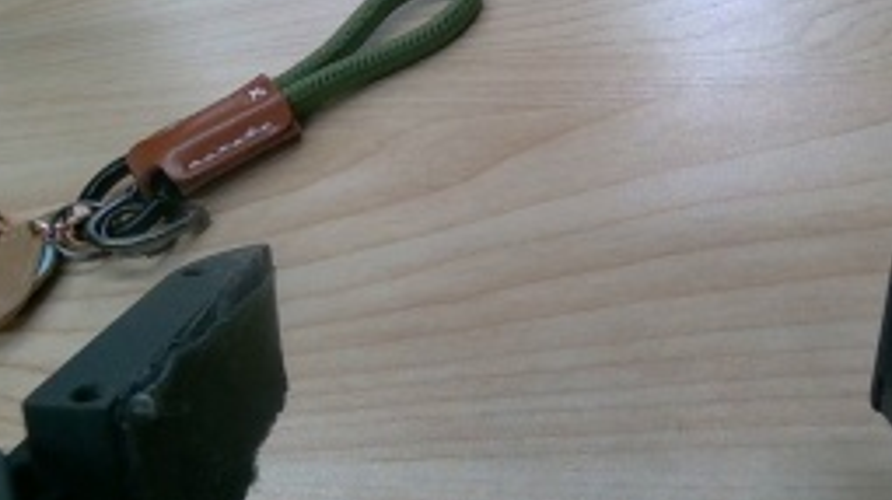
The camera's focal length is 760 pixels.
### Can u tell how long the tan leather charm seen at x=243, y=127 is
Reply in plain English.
It comes to about 39 mm.

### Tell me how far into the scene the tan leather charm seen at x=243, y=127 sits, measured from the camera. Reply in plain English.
Its depth is about 181 mm.

